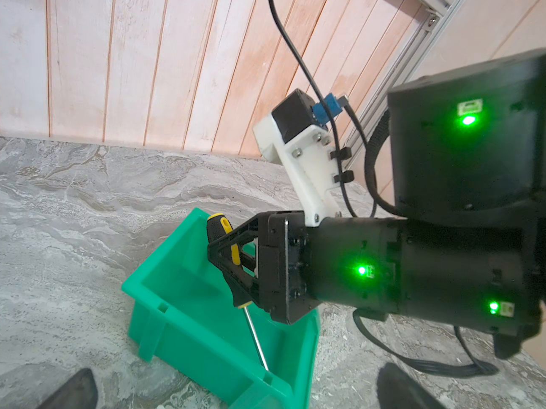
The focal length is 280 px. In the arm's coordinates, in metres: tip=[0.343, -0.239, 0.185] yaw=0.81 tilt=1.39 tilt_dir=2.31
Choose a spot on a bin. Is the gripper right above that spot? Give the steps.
Bin: at (199, 349)
Spot straight below the gripper: below the image
Gap right in the image ~ 0.013 m
Gap up in the image ~ 0.072 m
Image right, in the arm's axes = (cos(yaw), sin(yaw)) = (cos(0.81), sin(0.81)) = (0.689, 0.724)
Image up, in the arm's axes = (-sin(yaw), cos(yaw)) = (-0.724, 0.689)
Move = gap right * image right + gap up * image up = 0.013 * (0.689, 0.724) + 0.072 * (-0.724, 0.689) = (-0.043, 0.059) m
Target = tip + move = (0.343, -0.239) + (-0.043, 0.059) = (0.300, -0.180) m
Distance to move = sqrt((-0.043)**2 + 0.059**2) = 0.073 m
Lined up (within 0.02 m)? 0.073 >= 0.02, so no
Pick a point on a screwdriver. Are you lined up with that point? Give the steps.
Screwdriver: at (217, 234)
Spot straight below the gripper: below the image
Gap right in the image ~ 0.010 m
Gap up in the image ~ 0.150 m
Image right, in the arm's axes = (cos(yaw), sin(yaw)) = (cos(0.81), sin(0.81)) = (0.689, 0.724)
Image up, in the arm's axes = (-sin(yaw), cos(yaw)) = (-0.724, 0.689)
Move = gap right * image right + gap up * image up = 0.010 * (0.689, 0.724) + 0.150 * (-0.724, 0.689) = (-0.102, 0.111) m
Target = tip + move = (0.343, -0.239) + (-0.102, 0.111) = (0.241, -0.128) m
Distance to move = sqrt((-0.102)**2 + 0.111**2) = 0.151 m
Lined up (within 0.02 m)? 0.151 >= 0.02, so no
